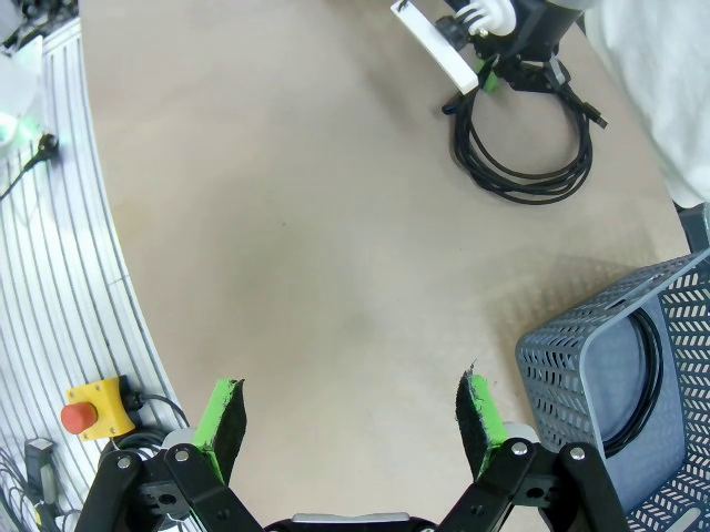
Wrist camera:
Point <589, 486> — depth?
roughly 7.4 centimetres
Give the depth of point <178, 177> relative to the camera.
roughly 35.1 centimetres
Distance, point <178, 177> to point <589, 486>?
roughly 38.5 centimetres
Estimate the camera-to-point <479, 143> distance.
roughly 36.6 centimetres
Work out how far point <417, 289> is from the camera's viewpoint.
roughly 35.6 centimetres
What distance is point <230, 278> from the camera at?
roughly 34.7 centimetres
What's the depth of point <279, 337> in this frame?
roughly 34.6 centimetres
